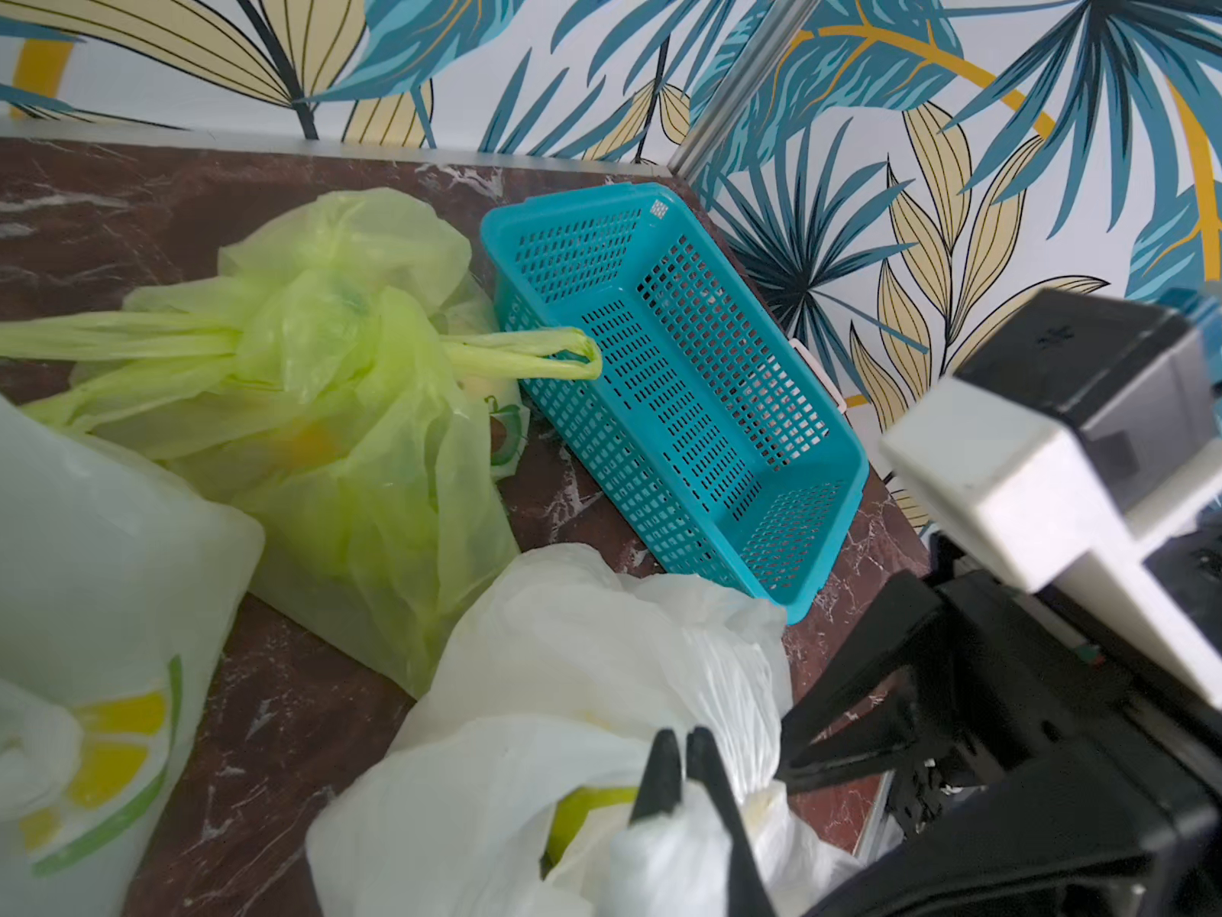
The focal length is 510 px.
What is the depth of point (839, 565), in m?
0.609
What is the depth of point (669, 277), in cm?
55.8
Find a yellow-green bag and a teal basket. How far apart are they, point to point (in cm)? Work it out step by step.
Yellow-green bag: at (309, 380), depth ≈ 22.4 cm
Teal basket: at (706, 431), depth ≈ 56.3 cm
Difference in the image plane ≈ 18.9 cm
Depth difference = 56.3 - 22.4 = 33.9 cm
Total distance = sqrt(difference in the image plane^2 + depth difference^2) = sqrt(18.9^2 + 33.9^2) = 38.8 cm
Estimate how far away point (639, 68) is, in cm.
62.0
